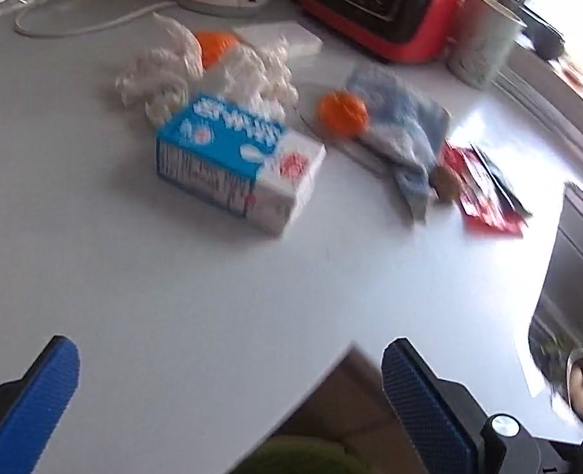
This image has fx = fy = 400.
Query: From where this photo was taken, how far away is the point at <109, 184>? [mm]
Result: 261 mm
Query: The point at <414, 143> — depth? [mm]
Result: 357 mm
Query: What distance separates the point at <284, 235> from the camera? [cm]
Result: 27.8 cm
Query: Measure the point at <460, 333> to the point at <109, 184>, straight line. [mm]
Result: 281 mm
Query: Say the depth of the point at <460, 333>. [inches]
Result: 10.8 in
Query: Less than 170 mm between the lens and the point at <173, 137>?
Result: no
